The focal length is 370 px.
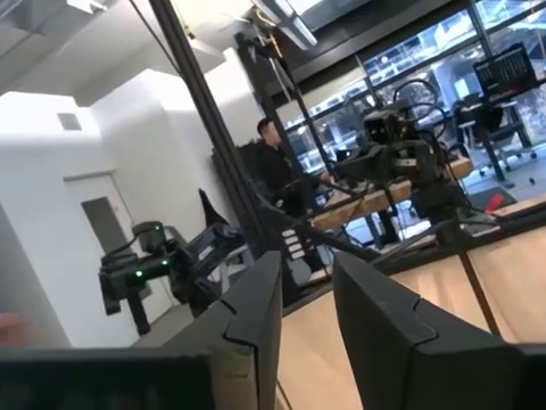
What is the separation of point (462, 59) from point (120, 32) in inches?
142.23

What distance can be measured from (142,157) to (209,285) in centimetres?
407.0

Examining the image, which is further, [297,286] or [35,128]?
[35,128]

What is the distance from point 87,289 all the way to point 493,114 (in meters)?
4.710

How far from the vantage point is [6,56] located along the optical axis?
331.4 centimetres

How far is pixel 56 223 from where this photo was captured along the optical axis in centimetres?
389.4

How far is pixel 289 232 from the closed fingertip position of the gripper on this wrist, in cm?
80.1

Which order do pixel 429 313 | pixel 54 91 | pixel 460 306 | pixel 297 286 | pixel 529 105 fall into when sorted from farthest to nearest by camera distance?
pixel 54 91 → pixel 529 105 → pixel 297 286 → pixel 460 306 → pixel 429 313

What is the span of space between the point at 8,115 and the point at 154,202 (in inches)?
68.05

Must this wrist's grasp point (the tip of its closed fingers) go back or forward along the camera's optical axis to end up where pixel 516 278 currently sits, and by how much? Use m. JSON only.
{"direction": "forward", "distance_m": 0.417}

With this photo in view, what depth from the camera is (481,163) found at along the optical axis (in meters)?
4.020

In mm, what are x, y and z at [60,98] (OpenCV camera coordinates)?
(-2547, -1278, 4489)

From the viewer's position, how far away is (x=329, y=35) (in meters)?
4.337

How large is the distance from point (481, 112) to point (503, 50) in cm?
62.6

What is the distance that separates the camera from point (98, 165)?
462.2 cm

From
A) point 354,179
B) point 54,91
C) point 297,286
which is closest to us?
point 354,179

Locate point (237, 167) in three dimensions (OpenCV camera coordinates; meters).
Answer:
(-0.075, -0.078, 0.792)

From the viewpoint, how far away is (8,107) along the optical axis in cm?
388.9

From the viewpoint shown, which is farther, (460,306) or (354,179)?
(354,179)

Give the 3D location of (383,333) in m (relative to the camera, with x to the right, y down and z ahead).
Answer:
(0.022, 0.025, 0.072)

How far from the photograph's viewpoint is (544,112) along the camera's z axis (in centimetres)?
379.8

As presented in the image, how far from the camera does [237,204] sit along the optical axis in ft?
2.641

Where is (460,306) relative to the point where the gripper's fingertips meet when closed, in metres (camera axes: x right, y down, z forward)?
(0.255, 0.127, 0.413)

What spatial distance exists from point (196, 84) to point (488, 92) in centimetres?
395.8

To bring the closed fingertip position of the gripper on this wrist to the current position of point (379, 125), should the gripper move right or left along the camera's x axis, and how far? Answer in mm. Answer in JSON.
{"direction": "right", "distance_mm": 161}

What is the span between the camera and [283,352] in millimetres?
540

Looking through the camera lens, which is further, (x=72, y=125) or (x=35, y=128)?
(x=72, y=125)
